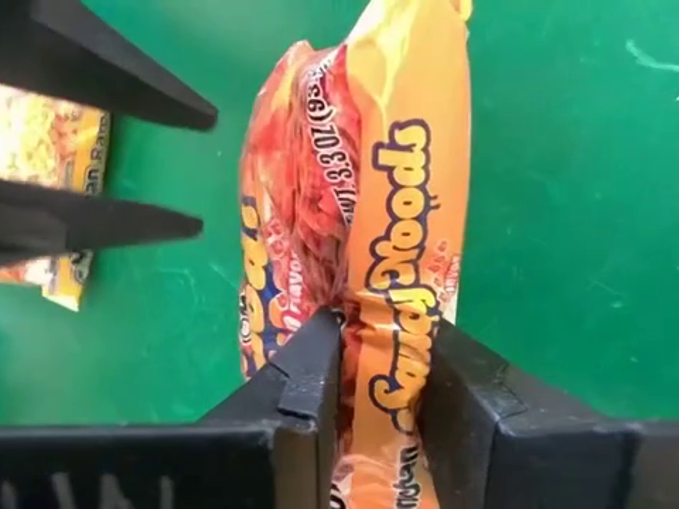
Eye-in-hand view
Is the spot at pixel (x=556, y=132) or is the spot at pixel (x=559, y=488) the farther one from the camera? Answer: the spot at pixel (x=556, y=132)
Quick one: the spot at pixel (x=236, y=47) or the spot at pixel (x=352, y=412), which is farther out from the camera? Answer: the spot at pixel (x=236, y=47)
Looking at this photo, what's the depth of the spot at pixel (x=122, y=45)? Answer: approx. 129 mm
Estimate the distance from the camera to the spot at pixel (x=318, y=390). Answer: approx. 67 mm
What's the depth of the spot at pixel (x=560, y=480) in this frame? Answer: approx. 45 mm
